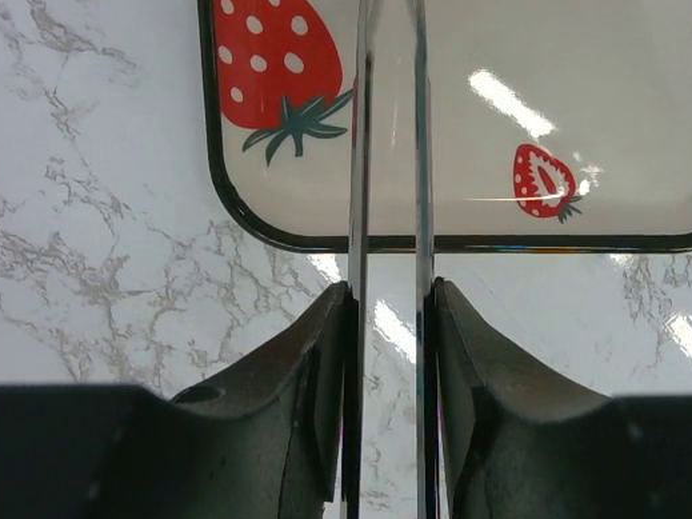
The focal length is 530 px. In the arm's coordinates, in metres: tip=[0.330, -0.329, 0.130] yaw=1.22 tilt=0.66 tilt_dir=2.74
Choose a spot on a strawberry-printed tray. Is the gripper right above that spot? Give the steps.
Strawberry-printed tray: at (611, 58)
Going straight down, the gripper lands at: (384, 215)
Gap right in the picture ~ 0.109 m
Gap up in the picture ~ 0.074 m
Picture right, in the arm's axes = (cos(yaw), sin(yaw)) = (cos(1.22), sin(1.22)) = (0.344, 0.939)
Picture up, in the arm's axes = (-sin(yaw), cos(yaw)) = (-0.939, 0.344)
Move = gap right * picture right + gap up * picture up = 0.109 * (0.344, 0.939) + 0.074 * (-0.939, 0.344) = (-0.032, 0.128) m
Goal = tip + move = (0.330, -0.329) + (-0.032, 0.128) = (0.298, -0.201) m
Distance to move = sqrt((-0.032)**2 + 0.128**2) = 0.132 m
Lined up (within 0.02 m)? 0.132 >= 0.02, so no
